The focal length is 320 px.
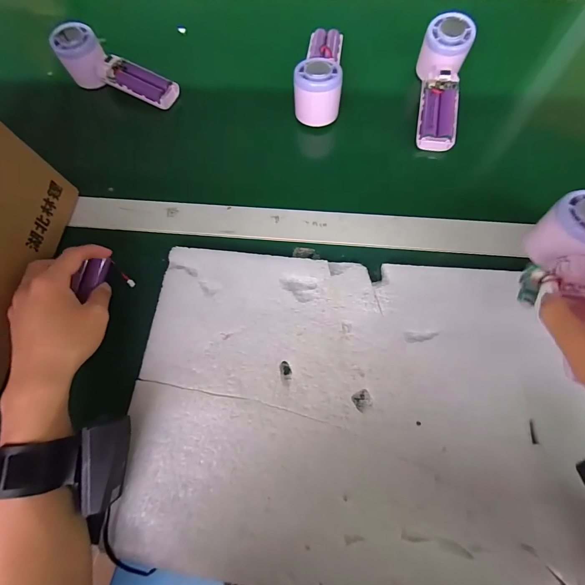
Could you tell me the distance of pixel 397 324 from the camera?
31.6cm

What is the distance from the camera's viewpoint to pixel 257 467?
0.280 metres

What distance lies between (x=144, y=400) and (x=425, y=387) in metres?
0.260

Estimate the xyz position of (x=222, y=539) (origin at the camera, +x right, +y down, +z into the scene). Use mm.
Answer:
(-57, 201, 263)

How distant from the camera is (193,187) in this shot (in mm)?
434

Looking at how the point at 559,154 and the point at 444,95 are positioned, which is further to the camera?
the point at 559,154

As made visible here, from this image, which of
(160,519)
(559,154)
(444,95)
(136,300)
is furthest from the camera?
(559,154)

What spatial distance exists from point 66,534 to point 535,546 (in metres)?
0.362

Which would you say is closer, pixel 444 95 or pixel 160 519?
pixel 160 519

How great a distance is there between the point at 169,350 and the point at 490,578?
32.2 cm

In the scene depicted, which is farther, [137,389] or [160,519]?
[137,389]

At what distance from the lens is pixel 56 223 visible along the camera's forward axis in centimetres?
36.2

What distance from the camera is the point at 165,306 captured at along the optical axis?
0.332 metres

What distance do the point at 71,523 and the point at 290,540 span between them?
17.2cm

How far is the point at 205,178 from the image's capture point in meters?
0.442

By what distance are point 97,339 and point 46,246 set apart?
146 millimetres

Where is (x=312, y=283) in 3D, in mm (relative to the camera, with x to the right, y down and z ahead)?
(20, -9, 333)

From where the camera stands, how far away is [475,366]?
295mm

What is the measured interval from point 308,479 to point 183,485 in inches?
4.27

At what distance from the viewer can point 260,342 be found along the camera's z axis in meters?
0.316

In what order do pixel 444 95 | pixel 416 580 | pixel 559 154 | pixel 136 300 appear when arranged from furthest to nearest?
pixel 559 154
pixel 444 95
pixel 136 300
pixel 416 580

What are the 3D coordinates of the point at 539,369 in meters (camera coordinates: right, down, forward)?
(0.220, 0.068, 0.288)

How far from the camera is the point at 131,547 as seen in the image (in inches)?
10.72
